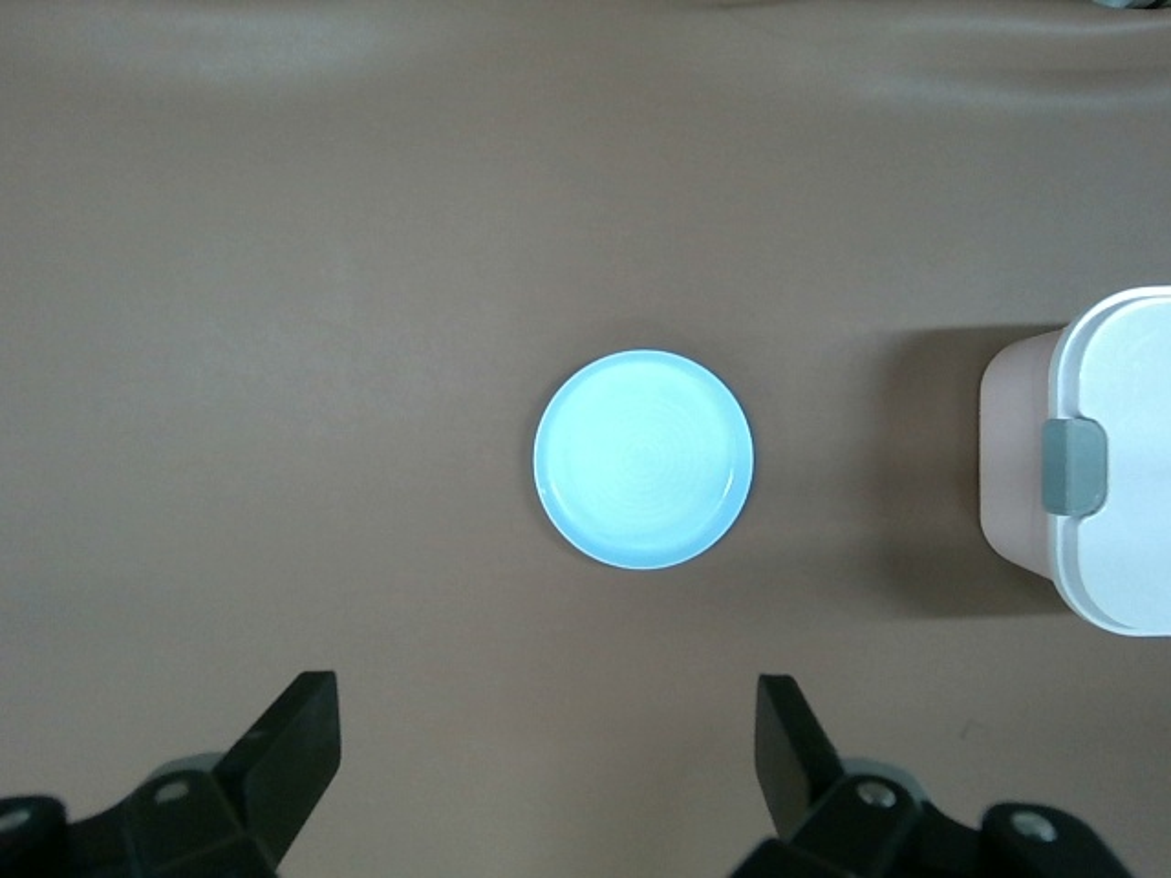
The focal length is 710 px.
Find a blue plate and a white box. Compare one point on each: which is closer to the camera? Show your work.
Blue plate: at (643, 458), depth: about 61.3 cm
White box: at (1118, 549), depth: about 47.5 cm
Compare the depths: 47.5 < 61.3
Closer to the camera: white box
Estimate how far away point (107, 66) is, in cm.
58.9
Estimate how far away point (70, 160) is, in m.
0.592
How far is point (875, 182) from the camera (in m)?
0.612
